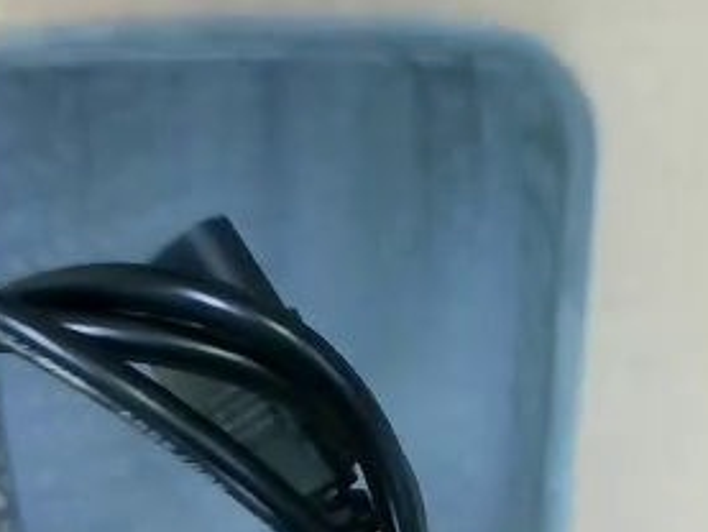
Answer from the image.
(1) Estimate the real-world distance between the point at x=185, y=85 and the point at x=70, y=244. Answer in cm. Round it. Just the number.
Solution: 7
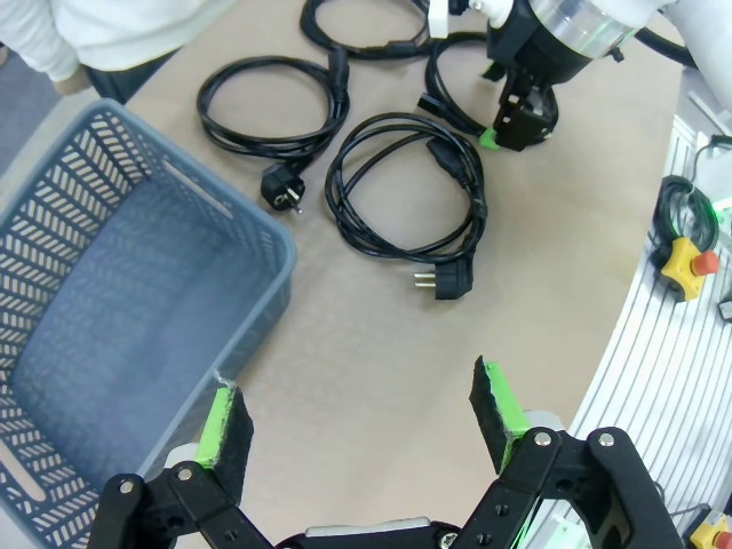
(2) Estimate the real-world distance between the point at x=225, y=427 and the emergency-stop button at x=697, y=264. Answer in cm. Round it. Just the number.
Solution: 69
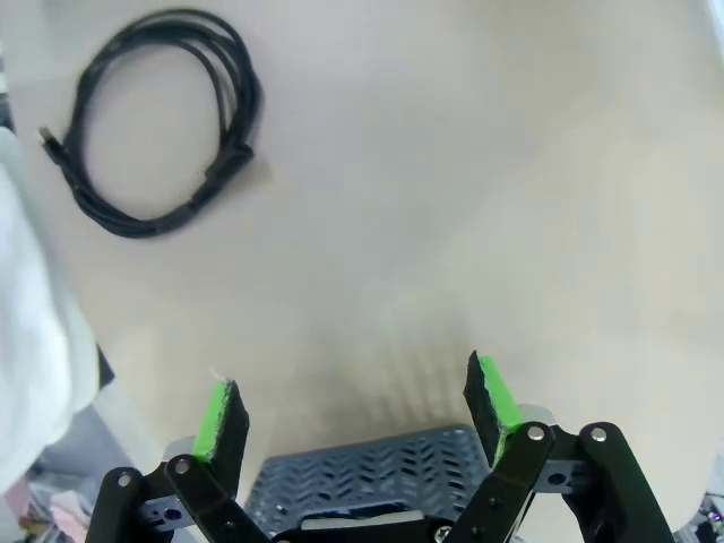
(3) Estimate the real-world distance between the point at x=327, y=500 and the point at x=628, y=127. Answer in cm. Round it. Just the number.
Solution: 35
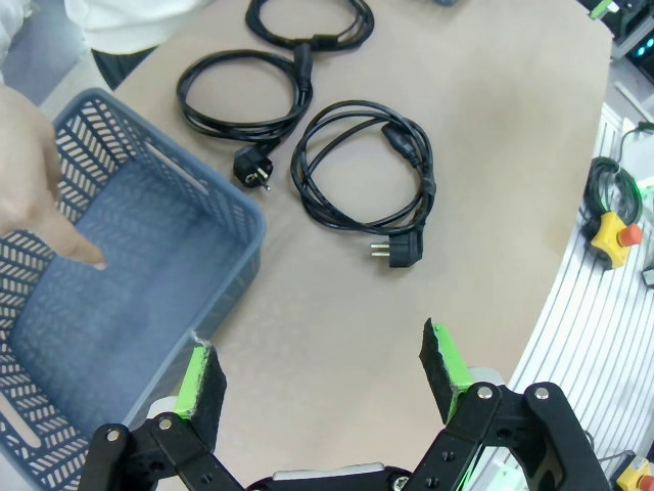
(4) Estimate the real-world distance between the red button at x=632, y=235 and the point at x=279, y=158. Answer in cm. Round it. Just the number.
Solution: 59
